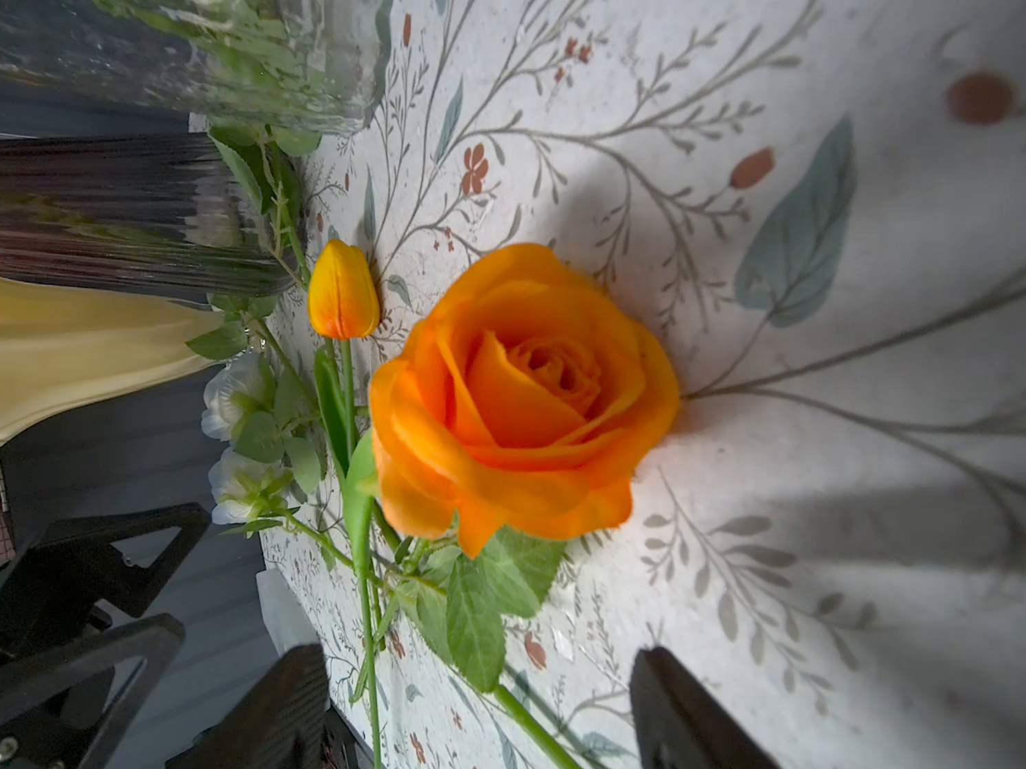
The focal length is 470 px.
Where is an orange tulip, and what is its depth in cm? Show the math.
Location: (343, 308)
Edge pixels: (308, 295), (372, 283)
Apparent size = √((372 − 308)² + (295 − 283)²) = 65 px
Physical size ≈ 3.2 cm
Distance = focal length × physical size ÷ apparent size = 470 × 3.2 ÷ 65 = 23.1 cm
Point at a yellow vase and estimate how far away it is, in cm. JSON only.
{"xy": [34, 349], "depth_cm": 36.9}
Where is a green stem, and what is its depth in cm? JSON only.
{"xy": [564, 761], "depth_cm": 16.5}
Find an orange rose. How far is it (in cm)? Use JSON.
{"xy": [523, 404], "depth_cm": 9.7}
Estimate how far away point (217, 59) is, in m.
0.175
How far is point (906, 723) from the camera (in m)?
0.086
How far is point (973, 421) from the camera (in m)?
0.072
